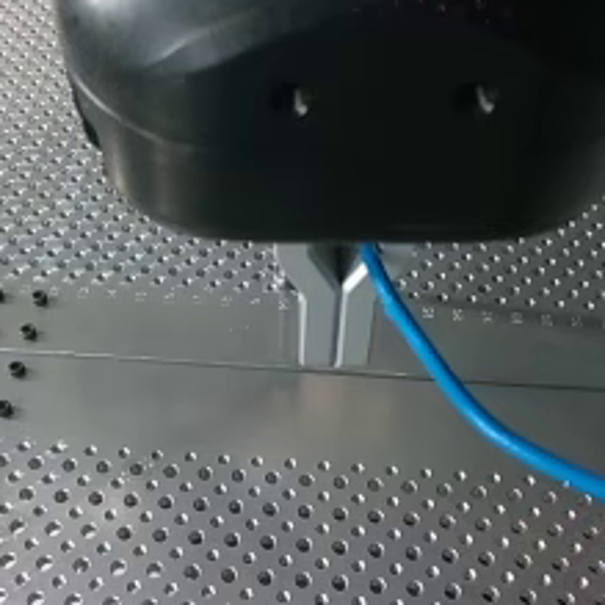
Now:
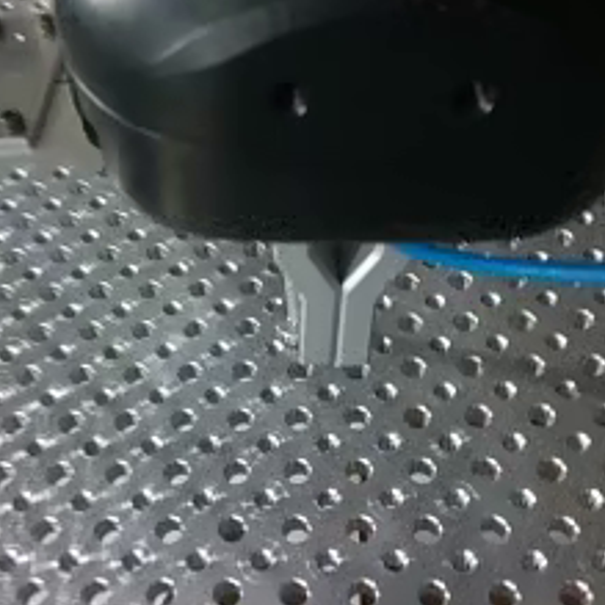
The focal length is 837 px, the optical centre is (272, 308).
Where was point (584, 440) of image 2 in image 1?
out of view
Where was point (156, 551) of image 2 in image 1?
out of view
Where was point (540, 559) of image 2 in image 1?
out of view
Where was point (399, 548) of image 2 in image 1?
out of view
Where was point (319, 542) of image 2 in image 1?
out of view
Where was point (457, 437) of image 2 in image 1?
out of view
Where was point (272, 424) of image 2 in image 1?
out of view
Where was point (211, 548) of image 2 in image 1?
out of view
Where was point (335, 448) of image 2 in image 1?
out of view
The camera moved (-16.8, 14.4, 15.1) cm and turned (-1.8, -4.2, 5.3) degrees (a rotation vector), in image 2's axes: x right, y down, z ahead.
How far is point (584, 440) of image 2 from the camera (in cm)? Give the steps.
Same point in image 1: out of view, so can't triangulate
Depth by eye ≈ 27.1 cm
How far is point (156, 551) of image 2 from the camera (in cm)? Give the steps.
Same point in image 1: out of view, so can't triangulate
Depth by eye ≈ 26.2 cm
